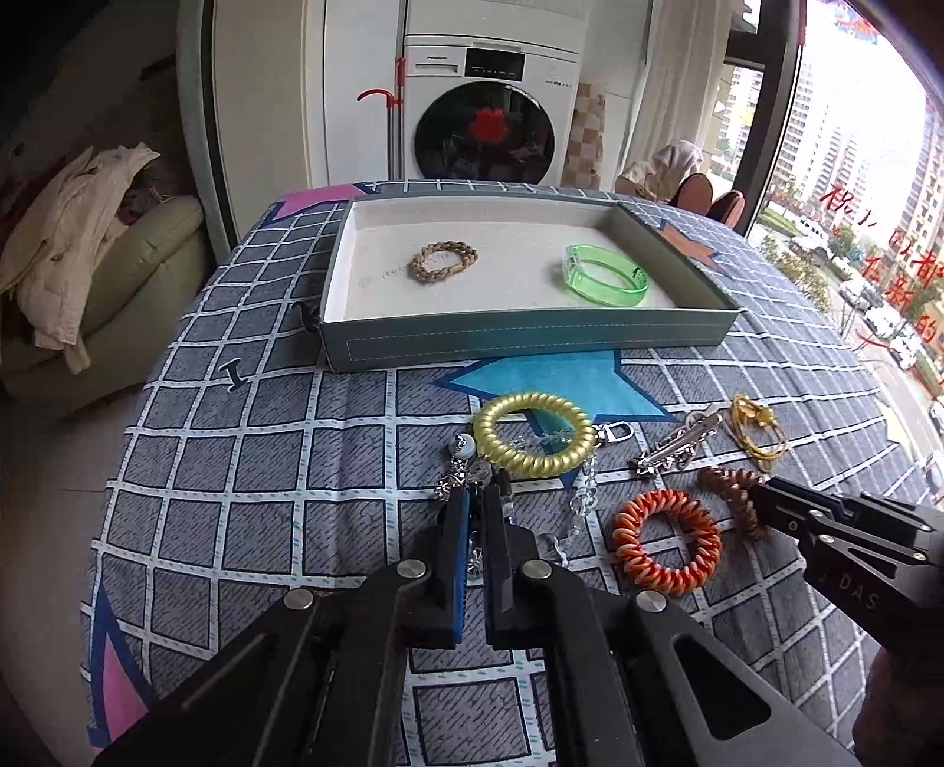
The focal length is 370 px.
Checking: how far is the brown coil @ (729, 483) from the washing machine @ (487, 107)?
about 1271 mm

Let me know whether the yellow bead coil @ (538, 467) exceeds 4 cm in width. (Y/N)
Y

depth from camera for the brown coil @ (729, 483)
about 151 mm

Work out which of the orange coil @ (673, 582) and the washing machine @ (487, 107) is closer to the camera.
the orange coil

